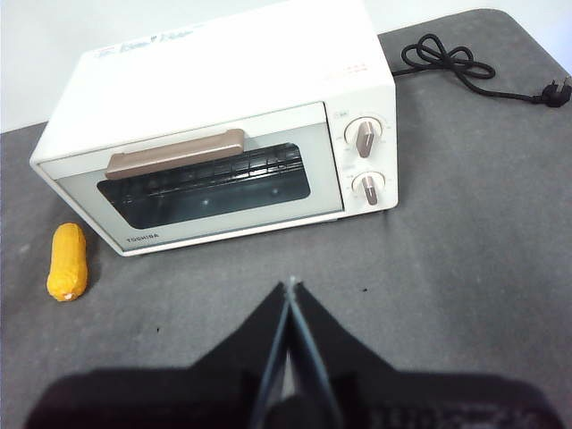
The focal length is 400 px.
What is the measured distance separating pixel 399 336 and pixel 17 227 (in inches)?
23.70

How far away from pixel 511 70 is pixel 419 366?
501mm

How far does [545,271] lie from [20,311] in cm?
64.0

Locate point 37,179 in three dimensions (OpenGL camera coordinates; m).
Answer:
(-0.452, 0.060, -0.715)

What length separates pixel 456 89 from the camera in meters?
0.637

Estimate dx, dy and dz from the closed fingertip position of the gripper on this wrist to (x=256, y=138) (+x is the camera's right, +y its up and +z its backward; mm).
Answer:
(-35, 98, -258)

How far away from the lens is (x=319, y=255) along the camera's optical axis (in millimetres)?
497

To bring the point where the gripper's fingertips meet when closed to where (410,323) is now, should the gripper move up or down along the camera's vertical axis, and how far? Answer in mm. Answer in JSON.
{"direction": "down", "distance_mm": 89}

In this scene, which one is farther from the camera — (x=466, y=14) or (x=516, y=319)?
(x=466, y=14)

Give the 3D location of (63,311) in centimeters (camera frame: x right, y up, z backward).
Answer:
(-29.6, -12.6, -52.1)

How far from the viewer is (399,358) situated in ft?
1.317

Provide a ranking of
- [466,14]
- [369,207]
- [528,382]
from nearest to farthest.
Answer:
1. [528,382]
2. [369,207]
3. [466,14]

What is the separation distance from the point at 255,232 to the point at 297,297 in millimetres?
390

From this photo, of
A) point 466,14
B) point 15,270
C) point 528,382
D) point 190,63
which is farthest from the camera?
point 466,14

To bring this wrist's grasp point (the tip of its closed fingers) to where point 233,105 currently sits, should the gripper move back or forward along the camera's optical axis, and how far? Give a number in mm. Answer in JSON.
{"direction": "forward", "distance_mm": 243}

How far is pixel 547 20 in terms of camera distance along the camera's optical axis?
0.804 m

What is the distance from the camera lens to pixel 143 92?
0.425 m

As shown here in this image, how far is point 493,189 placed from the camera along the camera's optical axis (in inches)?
19.92

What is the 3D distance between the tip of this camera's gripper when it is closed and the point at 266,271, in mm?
368

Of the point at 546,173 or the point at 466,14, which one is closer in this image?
the point at 546,173

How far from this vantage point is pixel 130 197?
17.59 inches

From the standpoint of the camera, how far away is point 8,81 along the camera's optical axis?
769mm

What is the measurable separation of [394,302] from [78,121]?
0.384 metres

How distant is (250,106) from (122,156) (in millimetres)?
133

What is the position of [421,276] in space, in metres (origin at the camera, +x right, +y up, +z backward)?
(0.144, -0.071, -0.452)

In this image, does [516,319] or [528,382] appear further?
[516,319]

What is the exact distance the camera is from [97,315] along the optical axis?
19.91 inches
